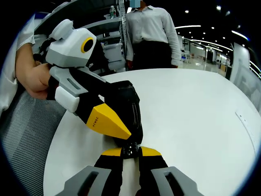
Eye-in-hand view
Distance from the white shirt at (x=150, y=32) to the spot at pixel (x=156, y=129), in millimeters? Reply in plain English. They're about 691 millimeters apart.
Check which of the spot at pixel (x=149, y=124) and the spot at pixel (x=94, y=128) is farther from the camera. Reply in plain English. It would be the spot at pixel (x=149, y=124).
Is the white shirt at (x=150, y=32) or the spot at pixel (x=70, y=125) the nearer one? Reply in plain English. The closer one is the spot at pixel (x=70, y=125).
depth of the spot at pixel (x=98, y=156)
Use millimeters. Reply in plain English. That's 125 millimeters.
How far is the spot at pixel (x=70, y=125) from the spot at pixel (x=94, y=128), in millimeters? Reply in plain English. Somewhere around 169 millimeters.
